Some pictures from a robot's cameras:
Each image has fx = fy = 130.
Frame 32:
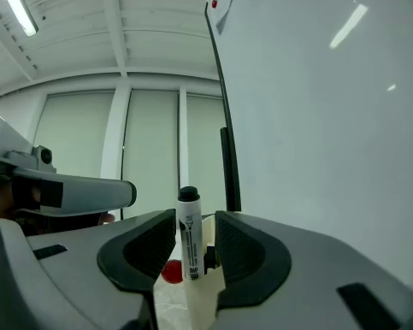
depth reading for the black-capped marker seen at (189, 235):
0.094 m
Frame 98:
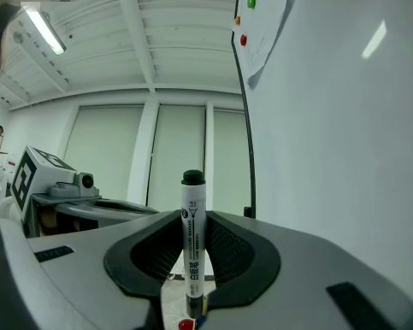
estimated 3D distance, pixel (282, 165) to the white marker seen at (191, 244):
0.154 m
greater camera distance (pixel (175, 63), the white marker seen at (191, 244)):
Pixel (175, 63)
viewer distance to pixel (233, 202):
1.878 m
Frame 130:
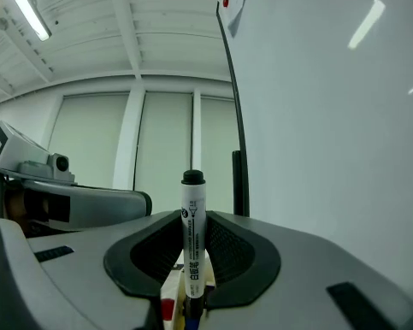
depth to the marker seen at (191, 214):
0.098 m
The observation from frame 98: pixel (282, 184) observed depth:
0.175 m
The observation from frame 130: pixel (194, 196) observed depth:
0.094 m
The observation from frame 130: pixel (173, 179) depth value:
1.748 m
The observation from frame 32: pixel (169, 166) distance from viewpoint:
1.765 m
